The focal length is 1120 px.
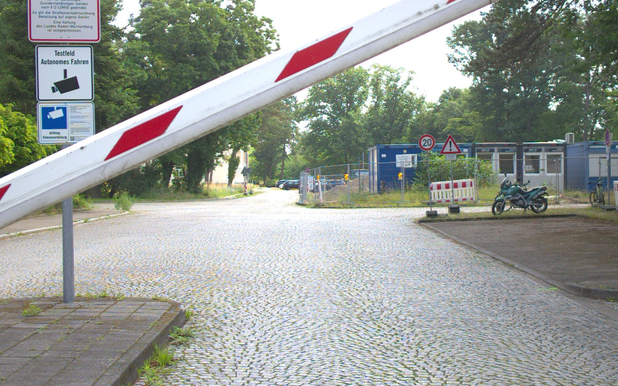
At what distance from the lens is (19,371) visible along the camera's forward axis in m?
7.99

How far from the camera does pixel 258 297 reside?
1447cm

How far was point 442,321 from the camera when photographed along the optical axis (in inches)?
496

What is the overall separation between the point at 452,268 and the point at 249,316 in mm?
8415

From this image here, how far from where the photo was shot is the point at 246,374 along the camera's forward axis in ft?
29.4

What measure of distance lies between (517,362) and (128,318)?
3.69 meters

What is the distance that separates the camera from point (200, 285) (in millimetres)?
15789

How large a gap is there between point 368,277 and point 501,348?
723 cm

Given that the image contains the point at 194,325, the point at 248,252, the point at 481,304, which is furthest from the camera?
the point at 248,252

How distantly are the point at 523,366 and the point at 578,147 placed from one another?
52.8m

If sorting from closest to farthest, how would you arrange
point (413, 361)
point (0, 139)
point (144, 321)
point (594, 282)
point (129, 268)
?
1. point (413, 361)
2. point (144, 321)
3. point (594, 282)
4. point (129, 268)
5. point (0, 139)

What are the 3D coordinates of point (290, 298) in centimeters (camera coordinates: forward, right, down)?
(1426, -23, 134)

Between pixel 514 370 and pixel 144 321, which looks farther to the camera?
pixel 144 321

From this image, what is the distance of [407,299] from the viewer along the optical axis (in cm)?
1467

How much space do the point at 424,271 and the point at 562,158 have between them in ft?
141

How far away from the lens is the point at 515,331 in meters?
11.9

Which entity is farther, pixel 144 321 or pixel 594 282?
pixel 594 282

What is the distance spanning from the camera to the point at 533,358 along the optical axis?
10.1 metres

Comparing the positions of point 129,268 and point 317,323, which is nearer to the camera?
point 317,323

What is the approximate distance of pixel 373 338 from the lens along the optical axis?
11139 mm

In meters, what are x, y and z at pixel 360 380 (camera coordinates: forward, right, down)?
(8.69, 0.40, 1.44)

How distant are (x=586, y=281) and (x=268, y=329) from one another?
301 inches

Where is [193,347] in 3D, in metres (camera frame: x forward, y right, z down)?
(10.06, -1.04, 1.38)
